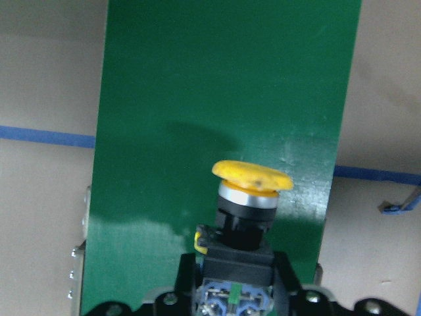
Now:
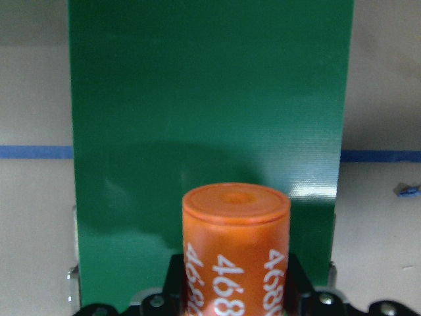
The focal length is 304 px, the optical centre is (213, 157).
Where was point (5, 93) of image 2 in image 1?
[29, 80]
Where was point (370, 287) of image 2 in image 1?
[350, 298]
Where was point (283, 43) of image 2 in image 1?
[293, 60]
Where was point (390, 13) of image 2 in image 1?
[386, 46]
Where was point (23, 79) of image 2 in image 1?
[47, 69]
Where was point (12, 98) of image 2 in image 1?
[35, 85]
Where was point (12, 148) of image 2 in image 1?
[28, 131]
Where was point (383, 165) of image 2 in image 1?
[370, 183]
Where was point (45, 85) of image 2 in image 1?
[68, 76]
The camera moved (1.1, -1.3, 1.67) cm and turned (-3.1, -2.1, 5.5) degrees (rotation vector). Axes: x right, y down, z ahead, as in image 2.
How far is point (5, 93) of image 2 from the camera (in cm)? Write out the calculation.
Same point in image 1: (29, 80)
Lens distortion: small
Corrected for the turn = (29, 80) rotated by (3.1, 2.1, -5.5) degrees = (34, 82)
Shift in x = 34 - 5 = 29 px
Pixels from centre = 34 - 213 = -179 px
Depth = (focal length * move right - pixels from centre * move ahead) / shift = (304 * 1.1 - (-179) * 1.67) / 29 = (334.4 - (-298.93)) / 29 = 633.33 / 29 = 21.8 cm
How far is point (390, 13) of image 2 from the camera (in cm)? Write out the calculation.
Same point in image 1: (386, 46)
Lens distortion: small
Corrected for the turn = (386, 46) rotated by (3.1, 2.1, -5.5) degrees = (392, 7)
Shift in y = 7 - 13 = -6 px, too small to triangulate
Depth by eye: about 23.6 cm
